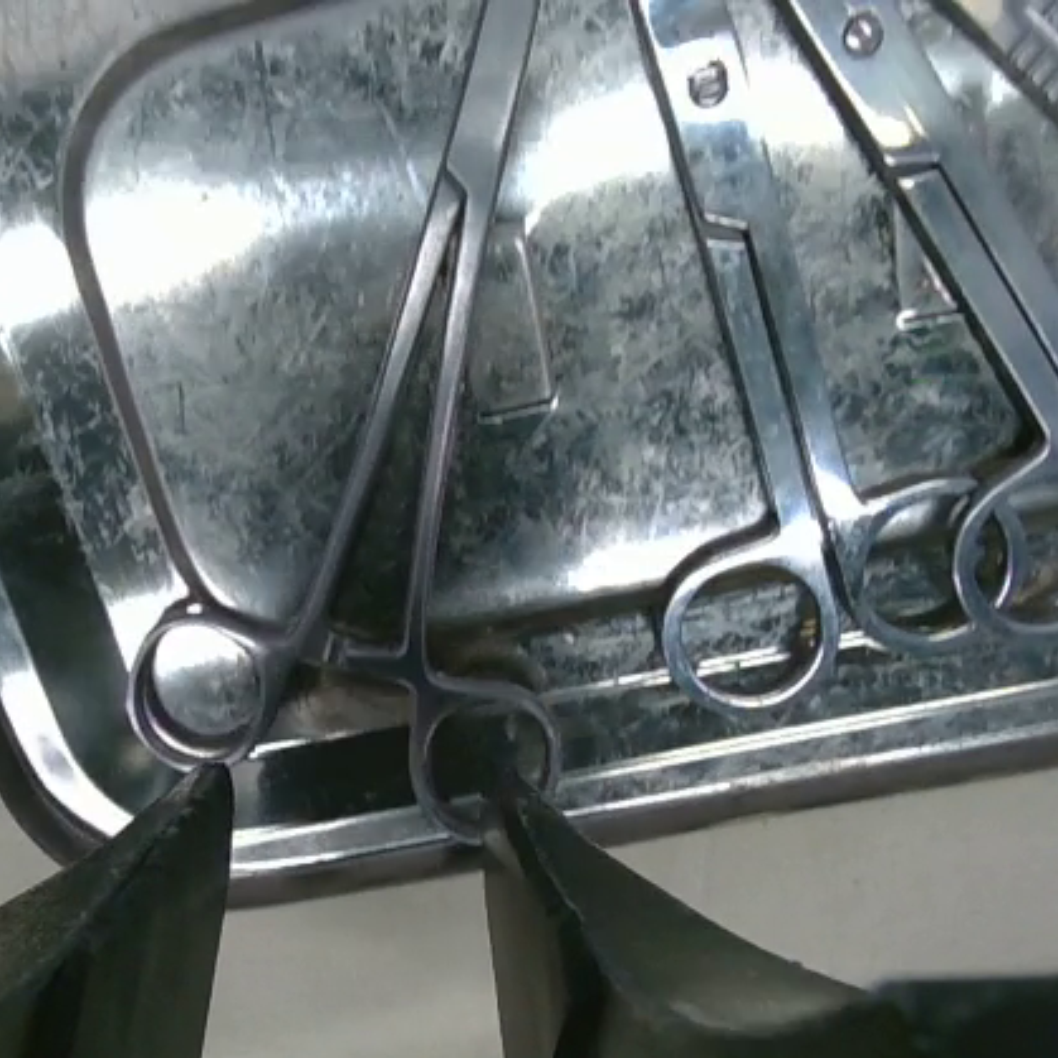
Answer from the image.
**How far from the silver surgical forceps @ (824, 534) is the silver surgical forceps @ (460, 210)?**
The silver surgical forceps @ (460, 210) and the silver surgical forceps @ (824, 534) are 7.1cm apart.

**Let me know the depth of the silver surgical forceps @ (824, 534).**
In this image, the depth of the silver surgical forceps @ (824, 534) is roughly 14.6cm.

